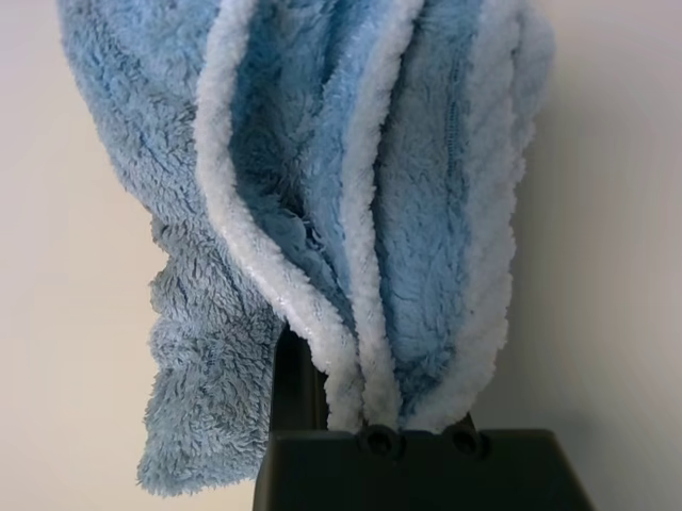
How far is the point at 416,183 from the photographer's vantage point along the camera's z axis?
9.7cm

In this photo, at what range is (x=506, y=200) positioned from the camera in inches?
3.76

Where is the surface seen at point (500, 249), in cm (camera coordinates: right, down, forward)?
(3.8, -0.1, 9.5)

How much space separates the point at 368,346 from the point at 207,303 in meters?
0.045

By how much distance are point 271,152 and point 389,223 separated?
0.118ft

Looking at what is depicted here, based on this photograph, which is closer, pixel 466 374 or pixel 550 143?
pixel 466 374

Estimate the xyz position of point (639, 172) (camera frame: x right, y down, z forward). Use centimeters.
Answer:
(10.6, -2.9, 14.5)

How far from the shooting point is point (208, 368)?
11.1 cm

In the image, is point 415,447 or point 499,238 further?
point 499,238

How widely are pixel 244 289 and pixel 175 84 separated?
54 mm

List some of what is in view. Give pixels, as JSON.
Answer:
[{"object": "rag", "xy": [321, 192]}]

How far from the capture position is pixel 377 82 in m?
0.093

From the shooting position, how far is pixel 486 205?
9.5cm

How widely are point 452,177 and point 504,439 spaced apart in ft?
0.184

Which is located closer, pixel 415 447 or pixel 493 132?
pixel 415 447

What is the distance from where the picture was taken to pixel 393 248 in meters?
0.098

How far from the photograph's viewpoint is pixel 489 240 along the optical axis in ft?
0.312

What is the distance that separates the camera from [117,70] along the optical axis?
10.3 centimetres
